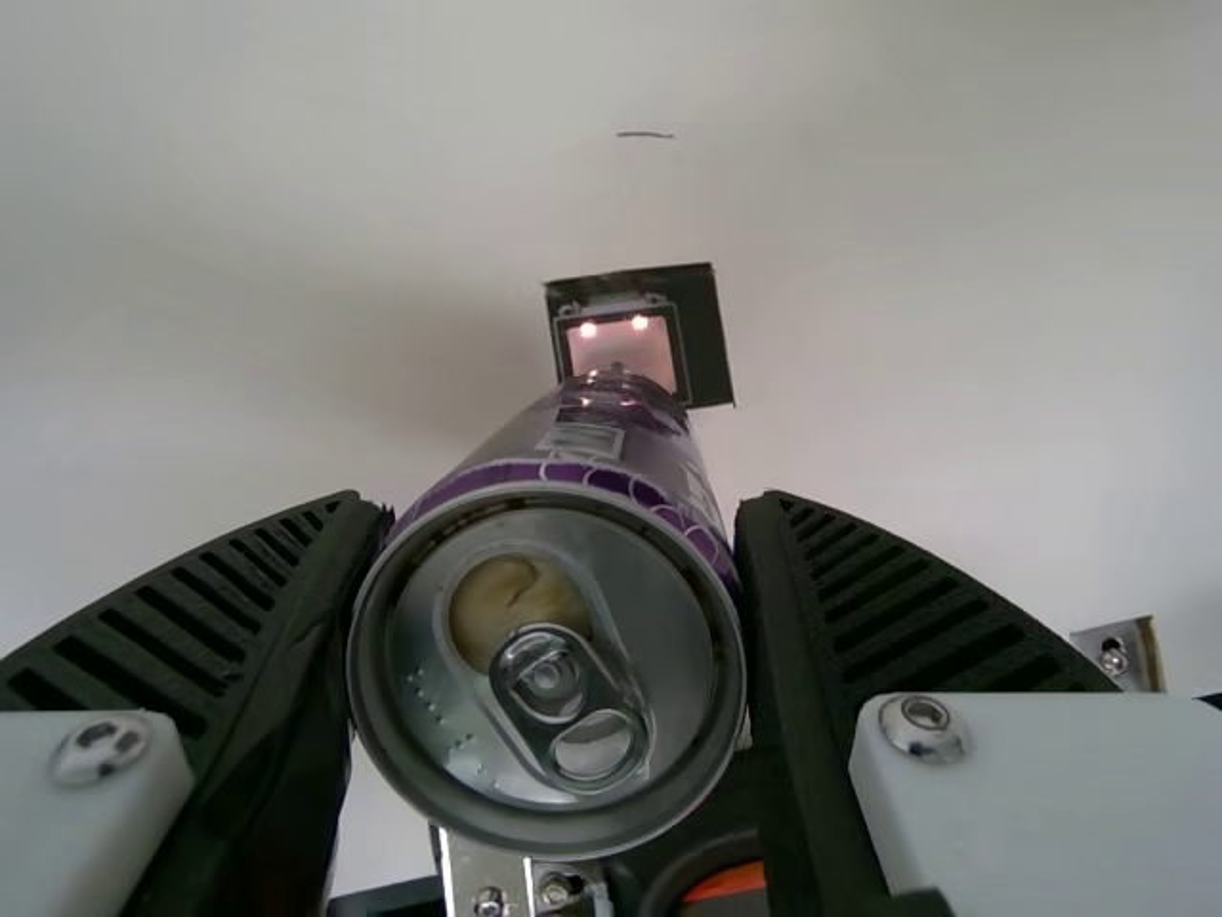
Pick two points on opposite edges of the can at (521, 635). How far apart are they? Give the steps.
Real size ≈ 5.5 cm
Opposite edges: (350, 687), (734, 572)
Size in the image = √((734 − 350)² + (687 − 572)²) = 401 px
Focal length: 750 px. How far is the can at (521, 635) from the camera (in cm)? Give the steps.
Depth = focal length × real size ÷ size in the image = 750 × 5.5 ÷ 401 = 10.3 cm
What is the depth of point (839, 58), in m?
0.320
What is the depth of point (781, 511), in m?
0.116
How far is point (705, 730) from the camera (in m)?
0.102
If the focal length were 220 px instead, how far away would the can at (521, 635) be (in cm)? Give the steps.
Depth = focal length × real size ÷ size in the image = 220 × 5.5 ÷ 401 = 3.0 cm
